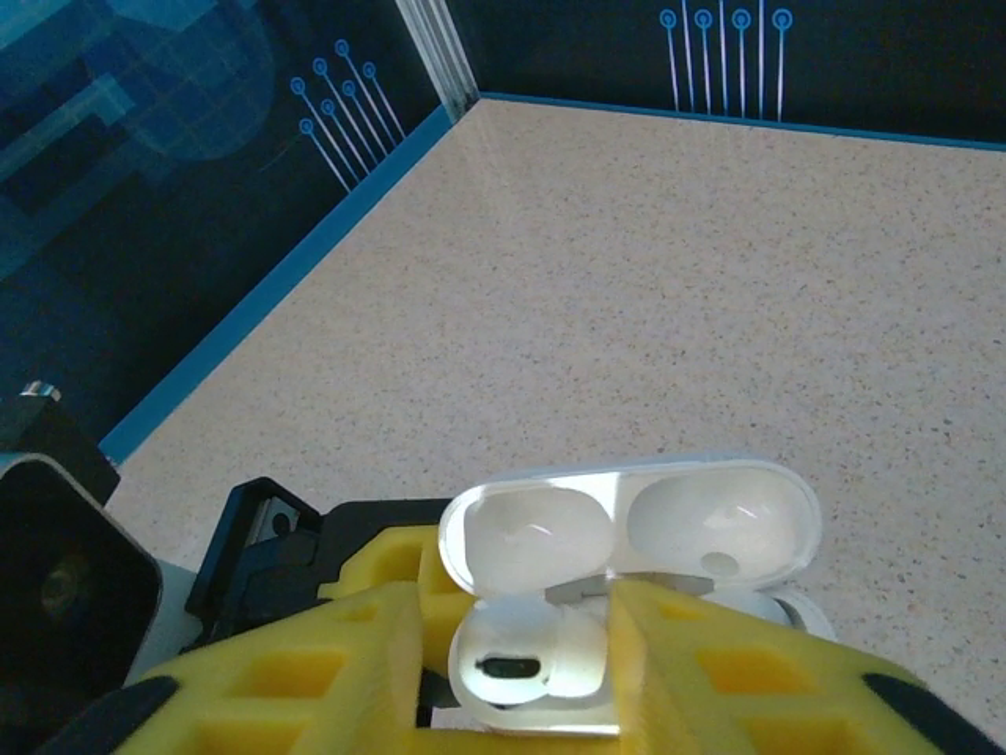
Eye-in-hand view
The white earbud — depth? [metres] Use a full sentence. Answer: From where the picture was taken, the white earbud is about 0.094 m away.
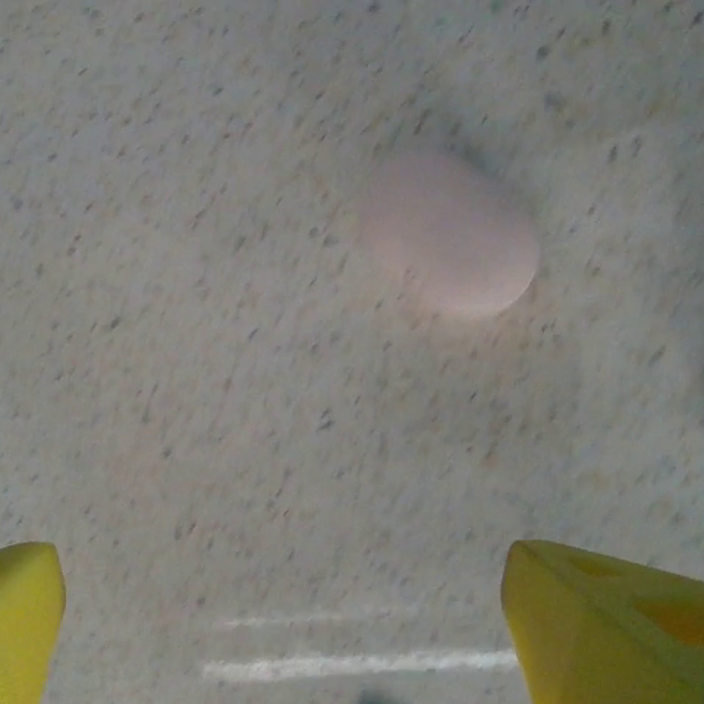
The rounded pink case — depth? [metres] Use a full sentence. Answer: From where the picture was taken, the rounded pink case is about 0.173 m away.
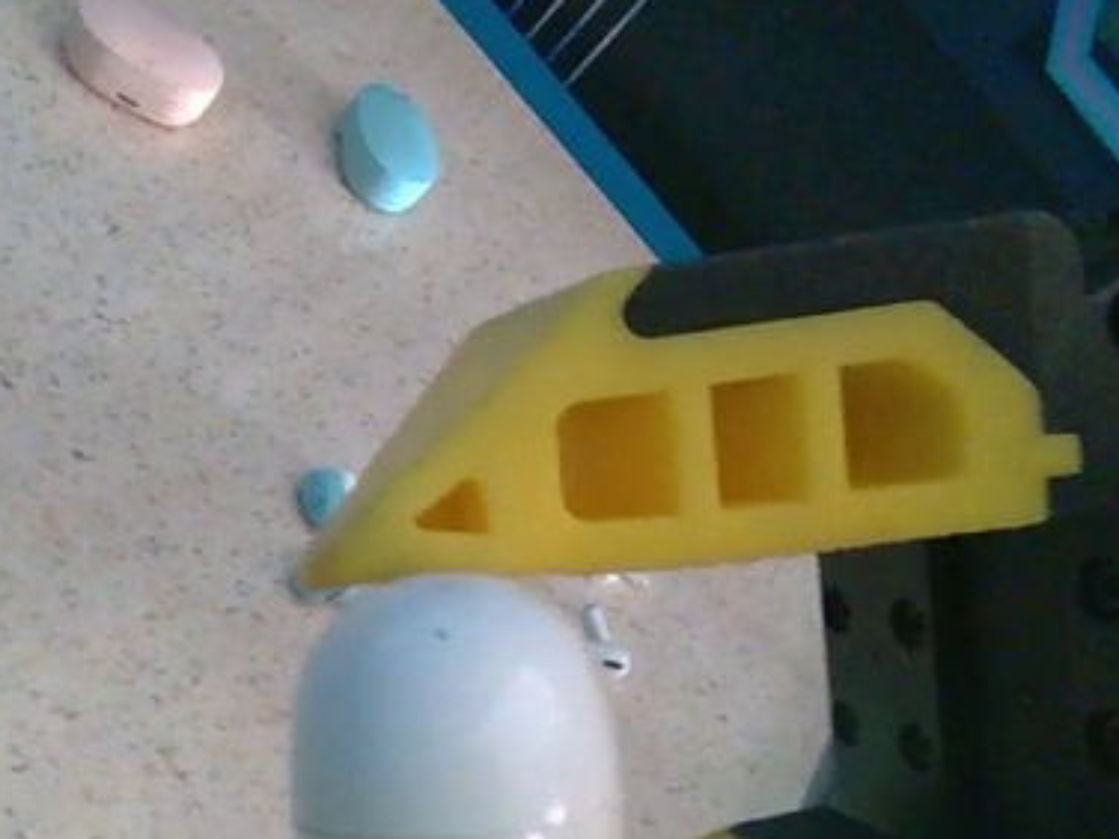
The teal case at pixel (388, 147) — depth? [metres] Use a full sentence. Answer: From where the picture was taken, the teal case at pixel (388, 147) is about 0.507 m away.
